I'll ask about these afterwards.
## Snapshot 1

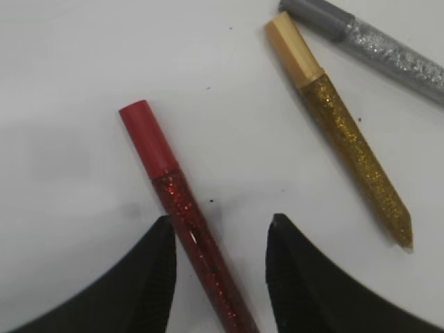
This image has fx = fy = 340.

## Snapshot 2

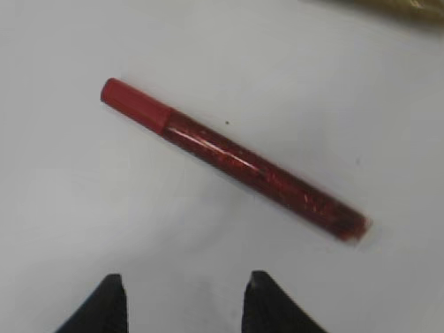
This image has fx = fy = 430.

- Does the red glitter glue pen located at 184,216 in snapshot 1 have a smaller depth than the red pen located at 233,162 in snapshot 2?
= yep
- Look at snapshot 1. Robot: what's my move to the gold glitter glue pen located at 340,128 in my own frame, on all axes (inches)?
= right by 2, then up by 1, then forward by 2
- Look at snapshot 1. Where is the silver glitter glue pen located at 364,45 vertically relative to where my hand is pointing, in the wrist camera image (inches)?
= up by 2
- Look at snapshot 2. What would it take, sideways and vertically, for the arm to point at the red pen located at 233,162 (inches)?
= right by 1, then up by 0
